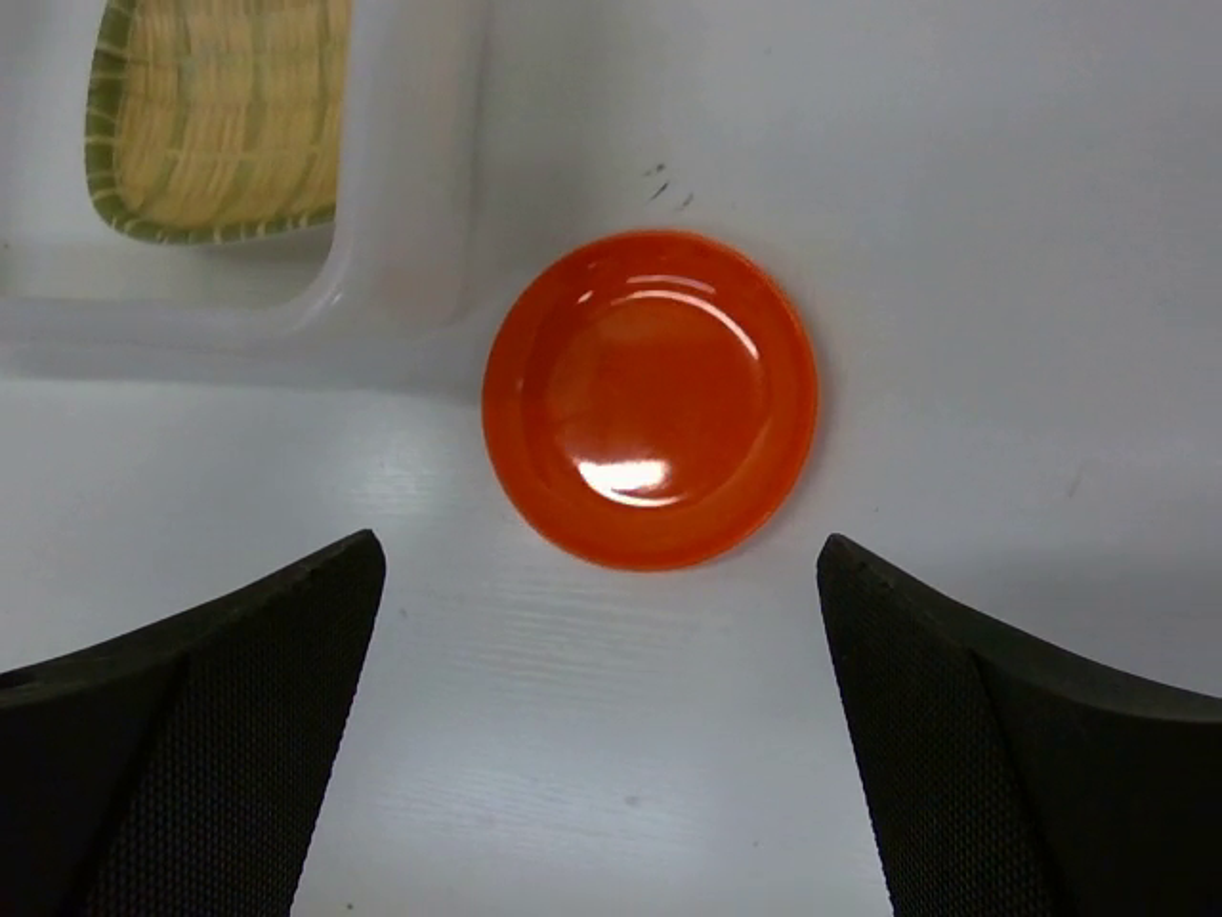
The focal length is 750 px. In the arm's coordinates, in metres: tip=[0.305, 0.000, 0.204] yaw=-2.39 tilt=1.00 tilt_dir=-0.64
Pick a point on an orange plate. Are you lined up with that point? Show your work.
Orange plate: at (652, 383)
Going straight down, the gripper lands at: (724, 540)
Gap right in the image ≈ -0.033 m
Gap up in the image ≈ 0.070 m
Image right, in the arm's axes = (cos(yaw), sin(yaw)) = (cos(-2.39), sin(-2.39)) = (-0.731, -0.683)
Image up, in the arm's axes = (-sin(yaw), cos(yaw)) = (0.683, -0.731)
Move = gap right · image right + gap up · image up = -0.033 · (-0.731, -0.683) + 0.070 · (0.683, -0.731) = (0.072, -0.029) m
Target = tip + move = (0.305, 0.000) + (0.072, -0.029) = (0.377, -0.029) m
Distance to move = √(0.072² + (-0.029)²) = 0.078 m
Lined up (within 0.02 m)? 0.078 ≥ 0.02, so no
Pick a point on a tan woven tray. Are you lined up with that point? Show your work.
Tan woven tray: at (214, 94)
Going straight down, the gripper lands at: (724, 540)
Gap right in the image ≈ -0.271 m
Gap up in the image ≈ 0.236 m
Image right, in the arm's axes = (cos(yaw), sin(yaw)) = (cos(-2.39), sin(-2.39)) = (-0.731, -0.683)
Image up, in the arm's axes = (-sin(yaw), cos(yaw)) = (0.683, -0.731)
Move = gap right · image right + gap up · image up = -0.271 · (-0.731, -0.683) + 0.236 · (0.683, -0.731) = (0.359, 0.013) m
Target = tip + move = (0.305, 0.000) + (0.359, 0.013) = (0.664, 0.013) m
Distance to move = √(0.359² + 0.013²) = 0.359 m
Lined up (within 0.02 m)? 0.359 ≥ 0.02, so no
